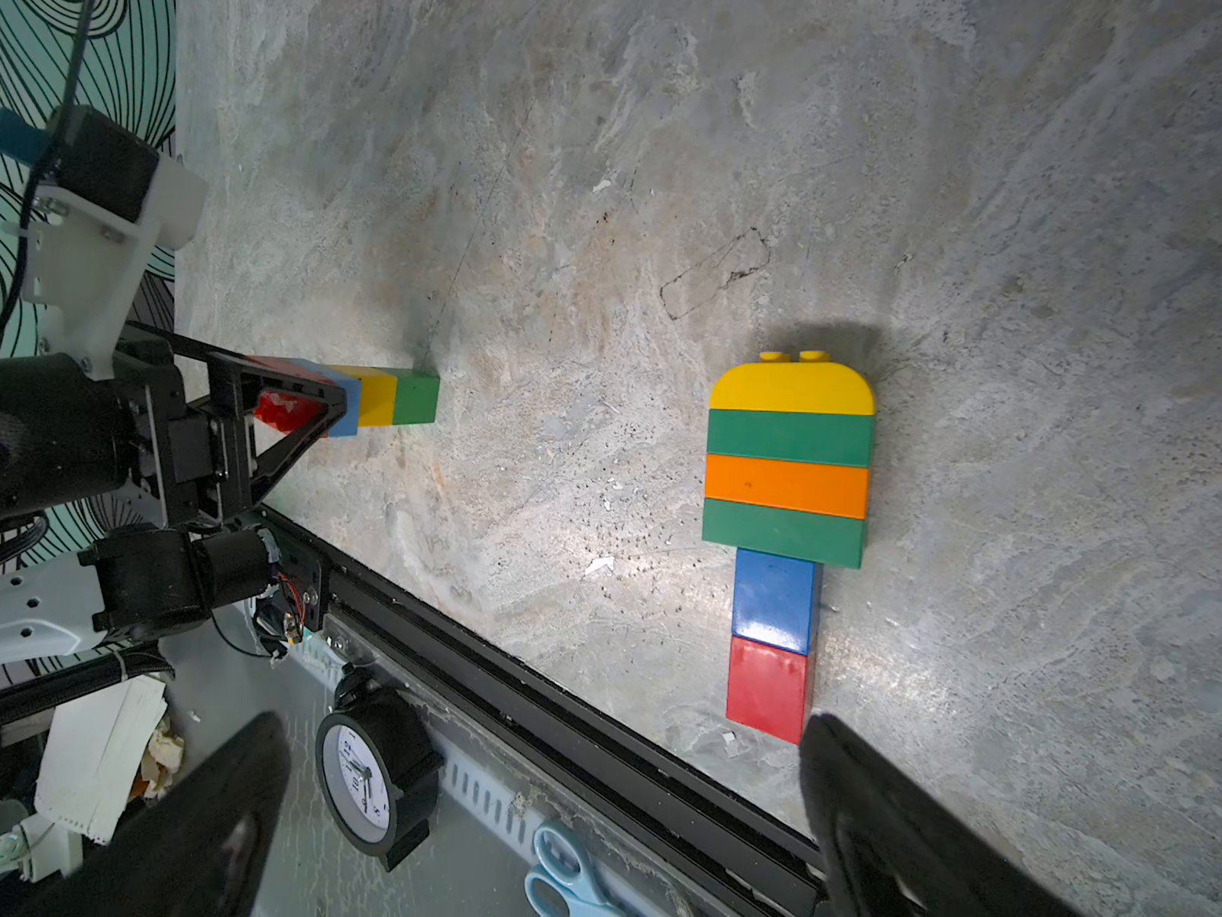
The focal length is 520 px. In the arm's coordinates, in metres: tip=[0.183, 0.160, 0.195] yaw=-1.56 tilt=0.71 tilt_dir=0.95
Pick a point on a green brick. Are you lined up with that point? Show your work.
Green brick: pixel (786, 533)
Where the gripper would land if lowered vertically: (751, 557)
Gap right in the image: about 0.014 m
Gap up in the image: about 0.012 m
Image right, in the arm's axes = (cos(yaw), sin(yaw)) = (cos(-1.56), sin(-1.56)) = (0.011, -1.000)
Image up, in the arm's axes = (-sin(yaw), cos(yaw)) = (1.000, 0.011)
Move = gap right * image right + gap up * image up = 0.014 * (0.011, -1.000) + 0.012 * (1.000, 0.011) = (0.012, -0.014) m
Target = tip + move = (0.183, 0.160) + (0.012, -0.014) = (0.195, 0.146) m
Length of the move = sqrt(0.012^2 + (-0.014)^2) = 0.018 m
Lined up (within 0.02 m)? 0.018 < 0.02, so yes
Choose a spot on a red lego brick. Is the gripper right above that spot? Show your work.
Red lego brick: pixel (771, 676)
Where the gripper would land if lowered vertically: (751, 557)
Gap right in the image: about 0.009 m
Gap up in the image: about -0.049 m
Image right, in the arm's axes = (cos(yaw), sin(yaw)) = (cos(-1.56), sin(-1.56)) = (0.011, -1.000)
Image up, in the arm's axes = (-sin(yaw), cos(yaw)) = (1.000, 0.011)
Move = gap right * image right + gap up * image up = 0.009 * (0.011, -1.000) + (-0.049) * (1.000, 0.011) = (-0.049, -0.010) m
Target = tip + move = (0.183, 0.160) + (-0.049, -0.010) = (0.134, 0.150) m
Length of the move = sqrt((-0.049)^2 + (-0.010)^2) = 0.050 m
Lined up (within 0.02 m)? 0.050 >= 0.02, so no
